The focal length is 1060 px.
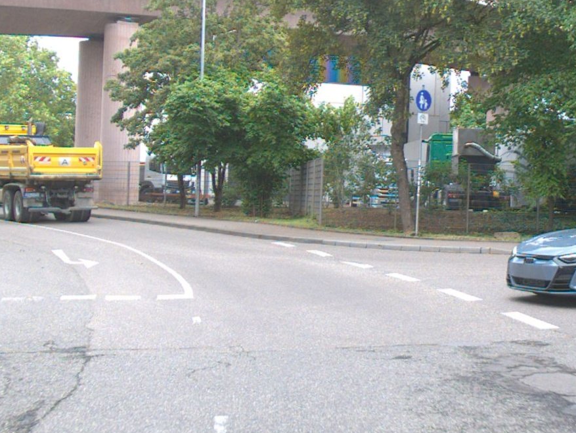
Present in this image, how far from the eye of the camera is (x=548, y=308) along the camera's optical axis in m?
13.8

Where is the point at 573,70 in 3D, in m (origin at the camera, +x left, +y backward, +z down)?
(-8.09, -29.48, -3.98)

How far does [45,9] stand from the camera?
53.3 m

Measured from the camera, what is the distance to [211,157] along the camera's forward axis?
40.2 metres

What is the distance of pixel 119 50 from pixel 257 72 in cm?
1194

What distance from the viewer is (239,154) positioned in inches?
1598

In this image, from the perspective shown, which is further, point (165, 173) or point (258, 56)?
point (165, 173)

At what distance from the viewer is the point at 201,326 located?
12648 millimetres

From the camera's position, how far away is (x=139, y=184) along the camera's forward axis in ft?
182

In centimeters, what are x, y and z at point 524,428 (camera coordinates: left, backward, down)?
(-156, -690, 133)

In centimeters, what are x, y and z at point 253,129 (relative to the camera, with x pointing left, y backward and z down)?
(125, -3929, -301)

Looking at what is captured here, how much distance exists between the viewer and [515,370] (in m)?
9.18

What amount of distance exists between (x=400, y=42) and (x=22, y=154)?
14568 millimetres

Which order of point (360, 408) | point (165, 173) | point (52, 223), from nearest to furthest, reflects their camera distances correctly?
point (360, 408)
point (52, 223)
point (165, 173)

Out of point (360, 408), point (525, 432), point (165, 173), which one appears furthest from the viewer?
point (165, 173)

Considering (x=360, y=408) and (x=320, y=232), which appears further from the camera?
(x=320, y=232)

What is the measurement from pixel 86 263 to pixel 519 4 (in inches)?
538

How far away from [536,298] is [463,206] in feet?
73.5

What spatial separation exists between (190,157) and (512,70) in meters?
15.5

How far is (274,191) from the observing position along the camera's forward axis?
4253cm

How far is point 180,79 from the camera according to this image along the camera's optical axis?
156ft

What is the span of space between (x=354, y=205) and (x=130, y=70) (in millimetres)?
14807

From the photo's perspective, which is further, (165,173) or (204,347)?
(165,173)
